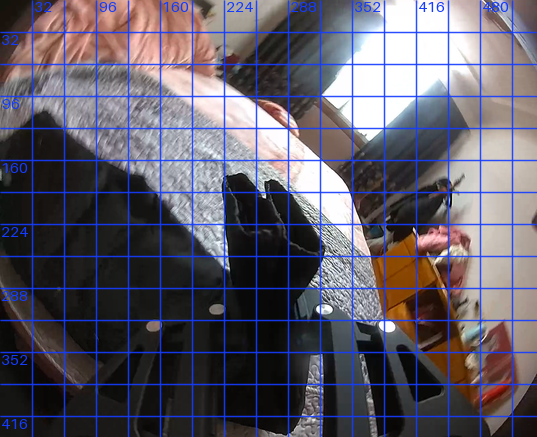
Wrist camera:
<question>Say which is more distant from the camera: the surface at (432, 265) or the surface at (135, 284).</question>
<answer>the surface at (432, 265)</answer>
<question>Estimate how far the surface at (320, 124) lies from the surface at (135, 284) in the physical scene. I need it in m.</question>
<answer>approx. 3.31 meters</answer>
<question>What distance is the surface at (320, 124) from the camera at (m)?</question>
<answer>approx. 2.94 meters</answer>
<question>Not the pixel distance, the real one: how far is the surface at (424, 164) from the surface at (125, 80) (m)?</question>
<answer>approx. 4.04 meters</answer>
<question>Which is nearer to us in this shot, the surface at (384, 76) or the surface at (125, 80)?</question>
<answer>the surface at (125, 80)</answer>
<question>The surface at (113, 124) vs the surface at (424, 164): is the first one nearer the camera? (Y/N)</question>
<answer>Y</answer>
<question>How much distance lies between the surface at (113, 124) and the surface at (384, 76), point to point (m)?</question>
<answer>approx. 3.64 meters</answer>
